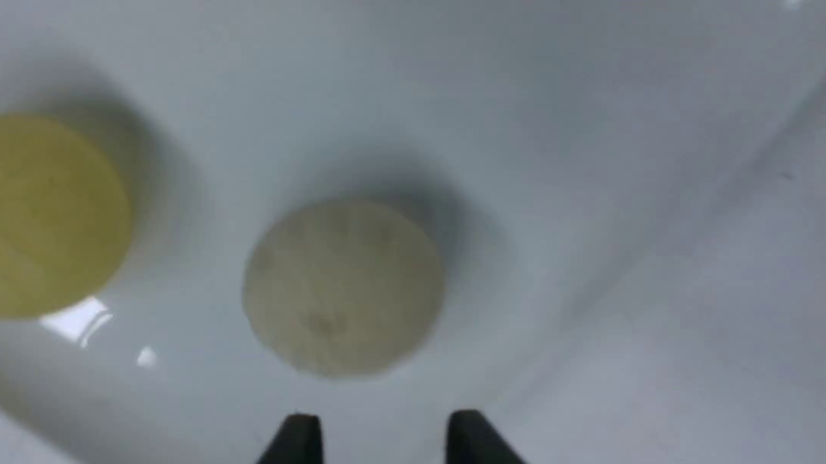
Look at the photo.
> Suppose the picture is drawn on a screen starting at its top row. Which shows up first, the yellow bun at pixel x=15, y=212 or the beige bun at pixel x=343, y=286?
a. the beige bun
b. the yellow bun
b.
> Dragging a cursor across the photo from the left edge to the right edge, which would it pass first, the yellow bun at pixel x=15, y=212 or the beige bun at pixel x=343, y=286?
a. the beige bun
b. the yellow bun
b.
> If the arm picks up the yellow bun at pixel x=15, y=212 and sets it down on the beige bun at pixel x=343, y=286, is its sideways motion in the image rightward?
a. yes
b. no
a.
